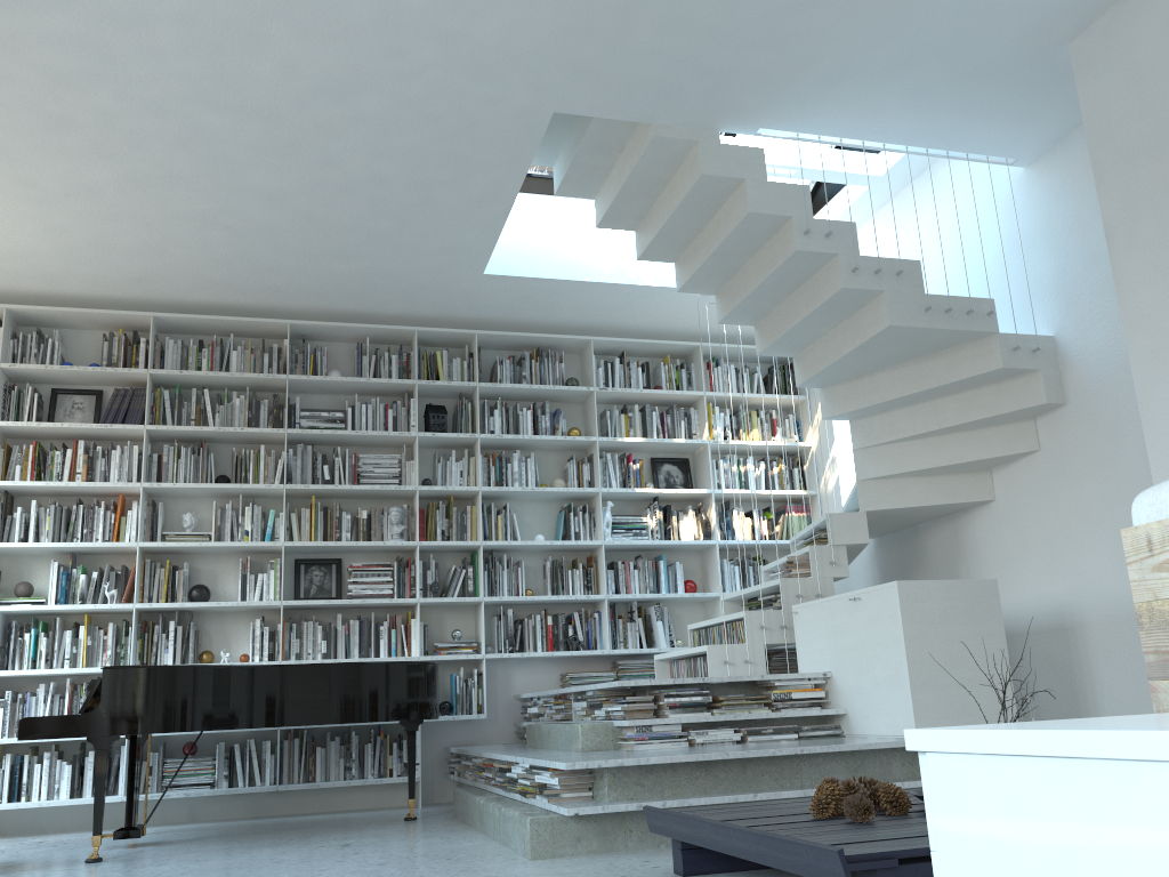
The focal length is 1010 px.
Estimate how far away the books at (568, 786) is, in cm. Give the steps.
Edge pixels: (549, 786), (592, 785)
Real span ≈ 17.5 cm
Span in pixels = sqrt((592 - 549)^2 + (786 - 785)^2) = 43 px
Distance = focal length * real span / span in pixels = 1010 * 17.5 / 43 = 411.0 cm
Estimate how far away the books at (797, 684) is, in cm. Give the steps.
Edge pixels: (764, 685), (824, 685)
Real span ≈ 29.7 cm
Span in pixels = 824 - 764 = 60 px
Distance = focal length * real span / span in pixels = 1010 * 29.7 / 60 = 499.9 cm
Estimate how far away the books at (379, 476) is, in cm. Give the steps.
Edge pixels: (357, 477), (400, 476)
Real span ≈ 29.2 cm
Span in pixels = sqrt((400 - 357)^2 + (477 - 476)^2) = 43 px
Distance = focal length * real span / span in pixels = 1010 * 29.2 / 43 = 685.9 cm
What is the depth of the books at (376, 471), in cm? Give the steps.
Edge pixels: (357, 471), (400, 470)
Real span ≈ 29.5 cm
Span in pixels = sqrt((400 - 357)^2 + (471 - 470)^2) = 43 px
Distance = focal length * real span / span in pixels = 1010 * 29.5 / 43 = 692.9 cm
